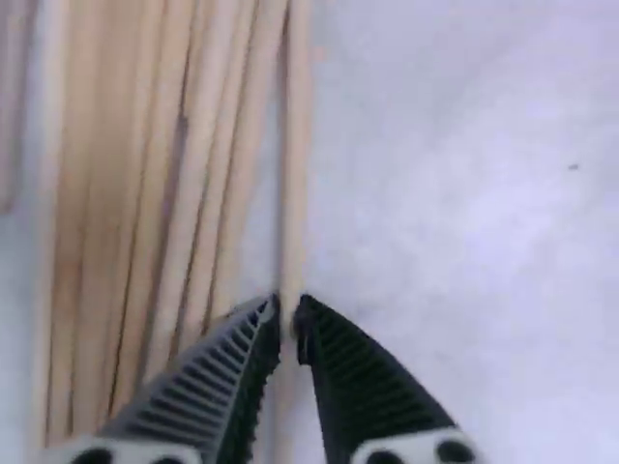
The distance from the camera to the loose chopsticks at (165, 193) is 110 millimeters.
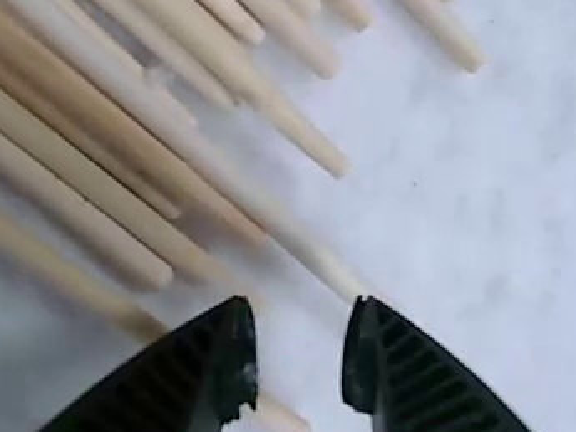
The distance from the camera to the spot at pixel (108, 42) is 137 millimeters.
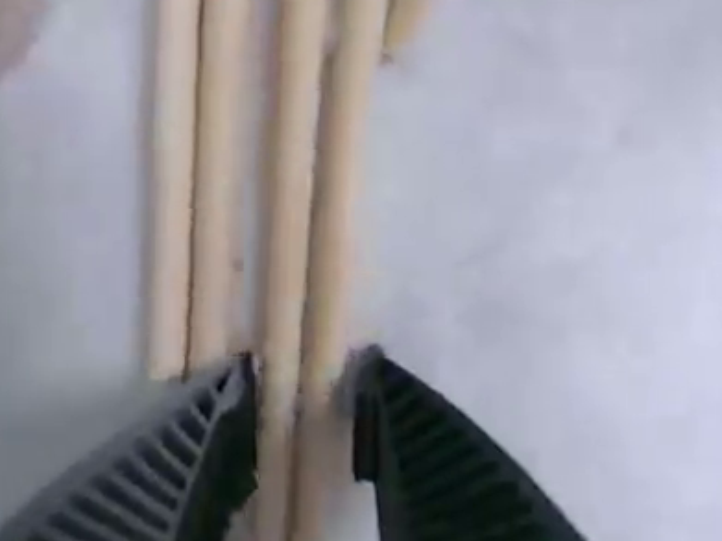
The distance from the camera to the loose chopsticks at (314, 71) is 111 millimeters.
